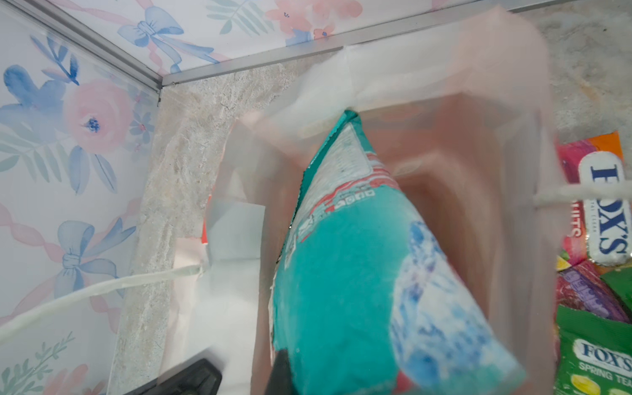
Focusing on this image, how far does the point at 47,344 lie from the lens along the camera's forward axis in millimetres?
483

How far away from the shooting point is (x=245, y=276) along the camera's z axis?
15.9cm

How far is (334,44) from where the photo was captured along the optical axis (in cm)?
46.2

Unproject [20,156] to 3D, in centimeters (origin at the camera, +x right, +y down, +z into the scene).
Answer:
(-49.7, -6.6, 45.2)

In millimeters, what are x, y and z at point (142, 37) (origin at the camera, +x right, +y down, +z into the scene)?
(-331, -285, 530)

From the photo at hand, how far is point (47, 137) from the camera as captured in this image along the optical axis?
485 millimetres

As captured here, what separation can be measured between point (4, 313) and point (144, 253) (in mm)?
212

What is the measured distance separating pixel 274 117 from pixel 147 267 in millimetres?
521

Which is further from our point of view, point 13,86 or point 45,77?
point 45,77

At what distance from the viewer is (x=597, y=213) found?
0.267m

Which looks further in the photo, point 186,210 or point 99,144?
point 99,144

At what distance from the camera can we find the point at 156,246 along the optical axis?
1.750 feet

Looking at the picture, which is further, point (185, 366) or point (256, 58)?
point (256, 58)

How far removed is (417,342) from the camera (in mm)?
67

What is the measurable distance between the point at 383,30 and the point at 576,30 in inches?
8.61

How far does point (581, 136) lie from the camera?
30.7 centimetres

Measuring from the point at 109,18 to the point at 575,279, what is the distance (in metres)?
0.737

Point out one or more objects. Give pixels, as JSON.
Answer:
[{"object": "teal packet", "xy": [357, 279]}]
